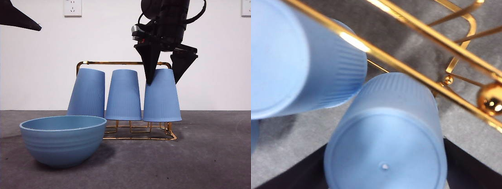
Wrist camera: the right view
1. Let me know the depth of the point at (419,114).
3.6 inches.
2. How far would I have to move to get from the point at (419,114) to the point at (292,9) in a straight line?
2.7 inches.
3. What's the camera's distance to the cup @ (386,159)?
3.6 inches.
4. Distance of the point at (289,66) from the lens?
3.5 inches.
5. the point at (336,26) or the point at (275,26) nearer to camera
The point at (275,26).
6. Looking at this photo, what's the depth of the point at (292,9)?
3.4 inches.
7. Depth estimate for the point at (350,135), please.
3.6 inches.
